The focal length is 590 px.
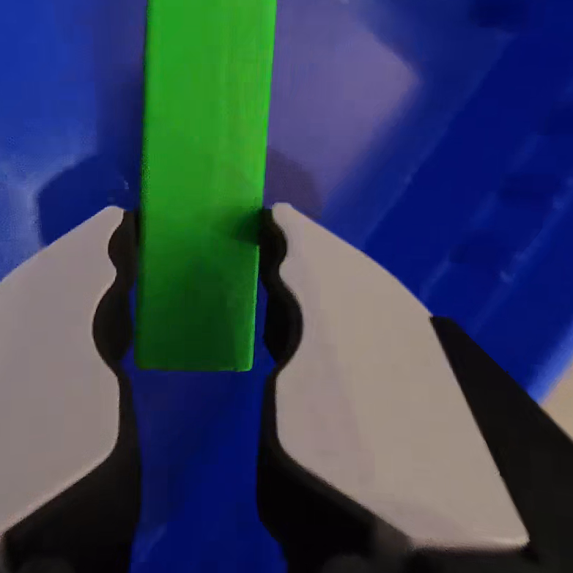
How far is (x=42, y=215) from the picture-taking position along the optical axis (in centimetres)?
20.4

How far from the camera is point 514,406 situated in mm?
86

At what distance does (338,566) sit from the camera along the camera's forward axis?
0.06 m

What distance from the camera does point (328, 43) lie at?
8.51 inches

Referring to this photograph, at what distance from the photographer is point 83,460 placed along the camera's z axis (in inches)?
2.76

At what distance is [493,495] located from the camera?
0.07 meters

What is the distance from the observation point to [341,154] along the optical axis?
0.743 feet
